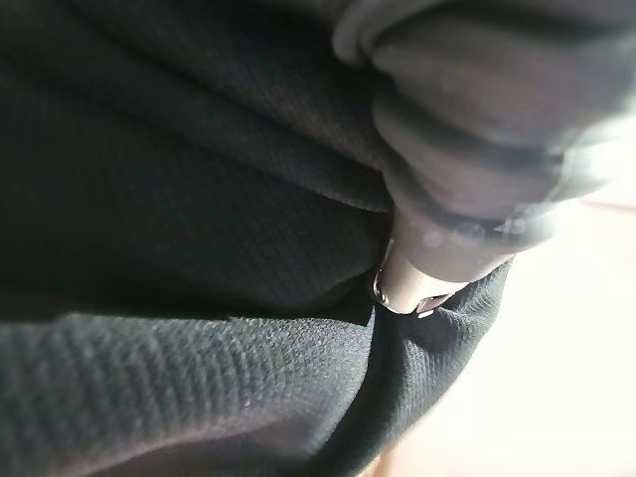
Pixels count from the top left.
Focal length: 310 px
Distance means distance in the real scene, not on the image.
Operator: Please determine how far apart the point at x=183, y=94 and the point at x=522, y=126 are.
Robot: Approx. 3 in.
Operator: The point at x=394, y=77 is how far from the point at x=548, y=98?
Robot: Approx. 1 in.
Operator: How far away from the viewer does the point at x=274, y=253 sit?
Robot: Approx. 3 in.
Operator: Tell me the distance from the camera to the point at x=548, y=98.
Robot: Approx. 2 in.
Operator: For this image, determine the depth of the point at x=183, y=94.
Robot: Approx. 3 in.
